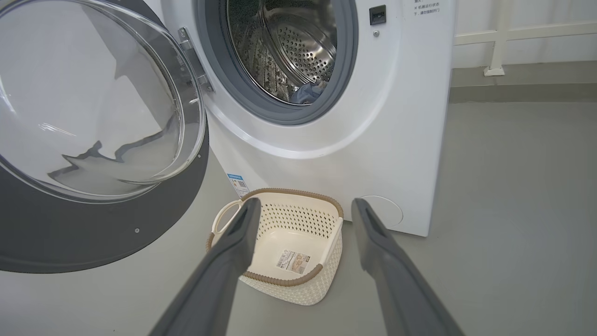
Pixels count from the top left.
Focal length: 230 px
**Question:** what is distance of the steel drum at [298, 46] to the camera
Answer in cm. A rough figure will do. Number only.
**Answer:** 67

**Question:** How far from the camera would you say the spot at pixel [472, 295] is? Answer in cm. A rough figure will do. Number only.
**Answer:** 39

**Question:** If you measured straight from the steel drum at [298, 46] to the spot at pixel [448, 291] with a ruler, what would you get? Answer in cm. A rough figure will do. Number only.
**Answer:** 69

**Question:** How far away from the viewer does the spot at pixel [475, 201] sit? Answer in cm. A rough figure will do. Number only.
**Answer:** 54

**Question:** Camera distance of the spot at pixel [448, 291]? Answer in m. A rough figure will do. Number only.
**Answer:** 0.40

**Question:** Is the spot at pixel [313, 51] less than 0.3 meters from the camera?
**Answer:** Nope

